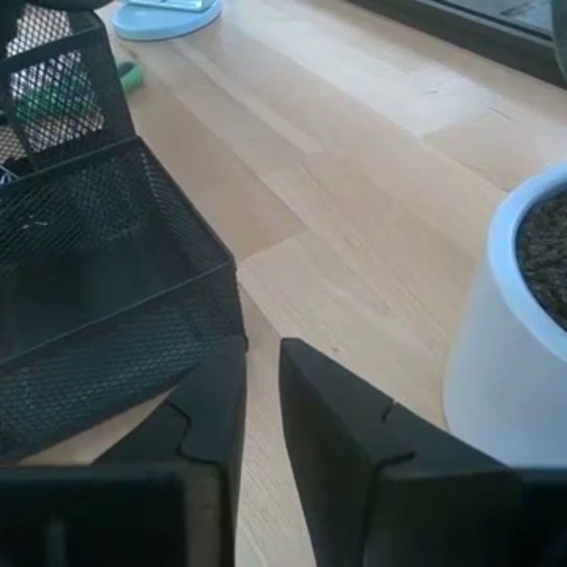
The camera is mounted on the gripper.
Q1. is the organizer at (84, 260) right of my fingertips? True or false?
A1. False.

Q2. Which direction, right or left, gets the organizer at (84, 260) over to the round white plant pot at (545, 407)?
A2. Right.

Q3. The organizer at (84, 260) won't move. To reach it, does the round white plant pot at (545, 407) go up or down in the image?
A3. Up.

Q4. Which way, closer to the camera or farther from it, must the round white plant pot at (545, 407) be carried to arrive at the organizer at (84, 260)?
A4. Farther.

